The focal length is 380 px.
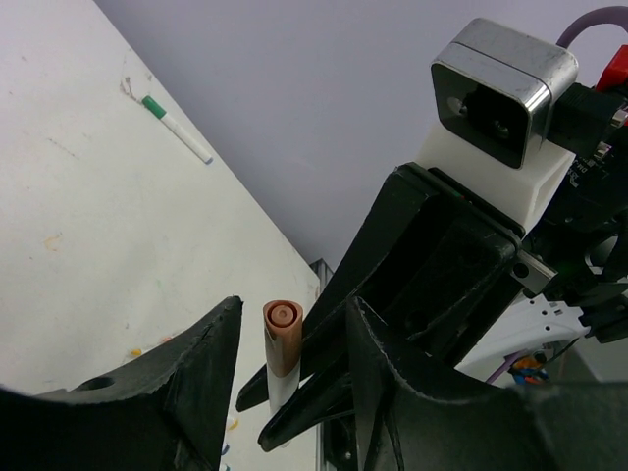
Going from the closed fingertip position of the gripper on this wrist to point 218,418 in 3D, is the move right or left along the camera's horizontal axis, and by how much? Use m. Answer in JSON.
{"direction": "left", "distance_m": 0.019}

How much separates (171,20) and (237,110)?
156mm

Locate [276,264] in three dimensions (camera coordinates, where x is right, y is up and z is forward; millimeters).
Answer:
(-70, -41, 613)

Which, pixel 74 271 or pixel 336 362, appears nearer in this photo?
pixel 336 362

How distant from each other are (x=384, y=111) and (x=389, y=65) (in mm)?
70

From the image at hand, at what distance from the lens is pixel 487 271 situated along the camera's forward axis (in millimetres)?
139

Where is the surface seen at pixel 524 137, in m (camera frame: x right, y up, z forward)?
(0.068, 0.033, 0.126)

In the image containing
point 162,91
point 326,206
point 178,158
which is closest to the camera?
point 178,158

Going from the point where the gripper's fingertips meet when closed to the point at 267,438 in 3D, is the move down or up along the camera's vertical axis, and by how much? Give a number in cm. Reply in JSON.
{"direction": "down", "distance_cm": 5.5}

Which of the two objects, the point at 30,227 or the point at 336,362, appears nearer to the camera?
the point at 336,362

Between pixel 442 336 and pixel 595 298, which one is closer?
pixel 442 336

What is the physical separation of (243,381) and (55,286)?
210mm

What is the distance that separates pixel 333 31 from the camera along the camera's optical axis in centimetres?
56.5

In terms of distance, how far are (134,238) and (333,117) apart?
1.267 ft

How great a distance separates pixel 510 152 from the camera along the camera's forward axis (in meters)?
0.14

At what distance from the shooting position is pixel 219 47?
575mm

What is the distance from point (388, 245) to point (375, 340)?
6.7 cm

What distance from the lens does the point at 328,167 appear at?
676 millimetres

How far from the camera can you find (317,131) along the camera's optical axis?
643mm

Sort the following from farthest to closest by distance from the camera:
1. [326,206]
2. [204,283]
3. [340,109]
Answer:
[326,206], [340,109], [204,283]

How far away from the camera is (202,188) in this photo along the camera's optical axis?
524 mm

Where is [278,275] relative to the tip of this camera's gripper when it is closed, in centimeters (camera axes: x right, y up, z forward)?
(-5.7, -3.3, 45.1)

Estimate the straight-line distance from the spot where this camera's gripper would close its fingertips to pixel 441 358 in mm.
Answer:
75

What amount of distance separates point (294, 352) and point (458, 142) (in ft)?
0.35

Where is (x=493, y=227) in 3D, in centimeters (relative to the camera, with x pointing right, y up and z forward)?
(6.6, 0.4, 14.4)

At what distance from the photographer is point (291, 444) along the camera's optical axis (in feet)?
1.41

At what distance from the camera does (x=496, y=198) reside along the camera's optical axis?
153 mm
